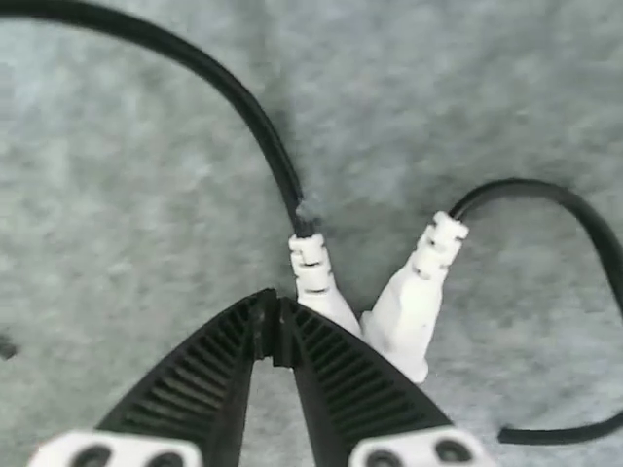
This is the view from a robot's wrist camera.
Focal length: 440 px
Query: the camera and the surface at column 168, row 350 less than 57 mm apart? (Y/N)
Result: N
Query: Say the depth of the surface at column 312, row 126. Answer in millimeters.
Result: 100 mm
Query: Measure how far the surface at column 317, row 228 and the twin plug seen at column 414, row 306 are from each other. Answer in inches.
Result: 1.2 in
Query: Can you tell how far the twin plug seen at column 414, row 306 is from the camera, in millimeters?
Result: 108 mm
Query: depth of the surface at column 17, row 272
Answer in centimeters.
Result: 12.6 cm
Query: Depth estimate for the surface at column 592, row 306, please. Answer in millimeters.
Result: 118 mm
